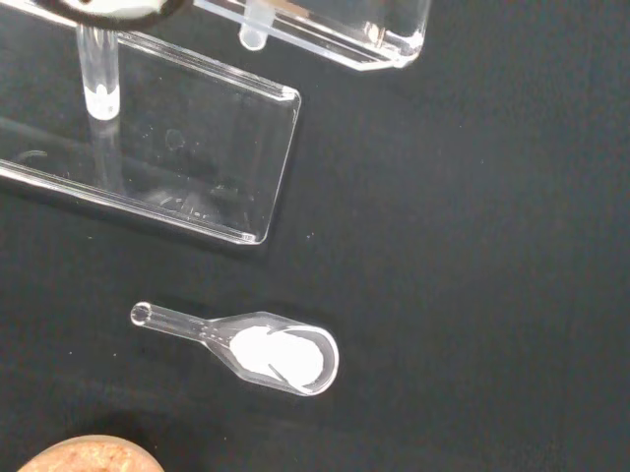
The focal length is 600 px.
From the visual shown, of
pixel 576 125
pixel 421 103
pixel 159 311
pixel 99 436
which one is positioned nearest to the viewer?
pixel 99 436

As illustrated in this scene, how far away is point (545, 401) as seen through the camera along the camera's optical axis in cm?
36.3

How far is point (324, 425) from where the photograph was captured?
32.0cm

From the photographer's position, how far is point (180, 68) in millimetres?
339

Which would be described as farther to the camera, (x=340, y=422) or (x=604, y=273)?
(x=604, y=273)

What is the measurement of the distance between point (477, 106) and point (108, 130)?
0.230m

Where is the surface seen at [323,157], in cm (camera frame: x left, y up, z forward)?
(-0.3, 4.7, 35.4)

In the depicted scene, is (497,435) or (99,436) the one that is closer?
(99,436)

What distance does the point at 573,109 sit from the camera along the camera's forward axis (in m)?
0.420

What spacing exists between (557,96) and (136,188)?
0.947 ft

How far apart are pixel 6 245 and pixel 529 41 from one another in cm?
35.3

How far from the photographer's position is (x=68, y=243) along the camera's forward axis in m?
0.301

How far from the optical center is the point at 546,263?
38.5cm

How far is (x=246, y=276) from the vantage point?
325 mm

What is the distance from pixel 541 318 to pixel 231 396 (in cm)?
19.7

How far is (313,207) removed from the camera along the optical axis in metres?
0.345

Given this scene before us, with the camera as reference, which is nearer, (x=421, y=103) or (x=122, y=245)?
(x=122, y=245)

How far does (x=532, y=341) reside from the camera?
1.212 feet

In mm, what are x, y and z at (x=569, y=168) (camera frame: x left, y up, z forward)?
(-169, 46, 408)

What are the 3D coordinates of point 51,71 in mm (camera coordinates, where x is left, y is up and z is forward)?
(139, 87, 317)

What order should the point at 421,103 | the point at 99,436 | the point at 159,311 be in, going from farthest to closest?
the point at 421,103 → the point at 159,311 → the point at 99,436

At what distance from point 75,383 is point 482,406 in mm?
221

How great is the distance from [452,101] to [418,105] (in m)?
0.025
